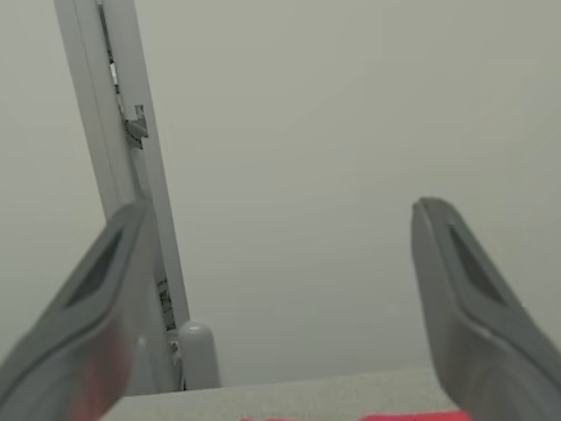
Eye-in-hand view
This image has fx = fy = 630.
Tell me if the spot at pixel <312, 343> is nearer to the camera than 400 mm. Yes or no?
no

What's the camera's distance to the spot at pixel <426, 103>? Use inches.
Estimated at 24.2 in.

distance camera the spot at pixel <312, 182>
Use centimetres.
The camera is 65.3 cm from the spot at pixel <312, 182>.

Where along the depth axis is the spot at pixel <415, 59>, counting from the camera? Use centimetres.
The depth is 59.7 cm.

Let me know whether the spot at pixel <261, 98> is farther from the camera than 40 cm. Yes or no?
yes

